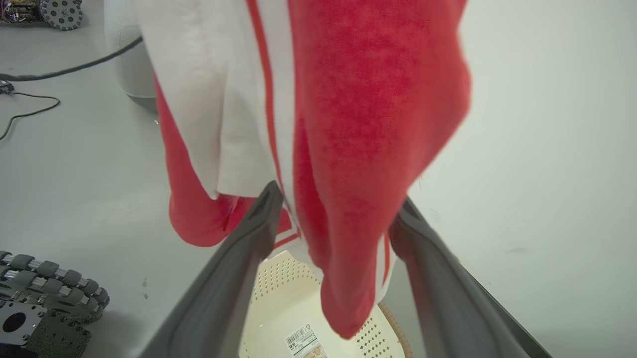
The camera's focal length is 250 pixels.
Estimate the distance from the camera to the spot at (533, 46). 15.3 inches
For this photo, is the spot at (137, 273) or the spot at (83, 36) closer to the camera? the spot at (137, 273)
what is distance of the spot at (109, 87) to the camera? 31.2 inches
